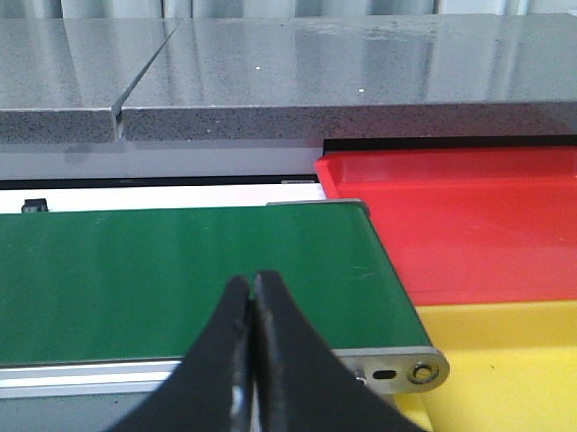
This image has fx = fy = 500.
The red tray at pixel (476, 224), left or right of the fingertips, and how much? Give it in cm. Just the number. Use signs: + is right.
21.4
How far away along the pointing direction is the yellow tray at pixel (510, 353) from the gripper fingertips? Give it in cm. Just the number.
17.8
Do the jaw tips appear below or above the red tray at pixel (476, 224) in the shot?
below
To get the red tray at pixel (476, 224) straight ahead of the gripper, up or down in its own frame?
down
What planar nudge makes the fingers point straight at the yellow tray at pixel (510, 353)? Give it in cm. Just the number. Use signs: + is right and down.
(17.0, 15.8)
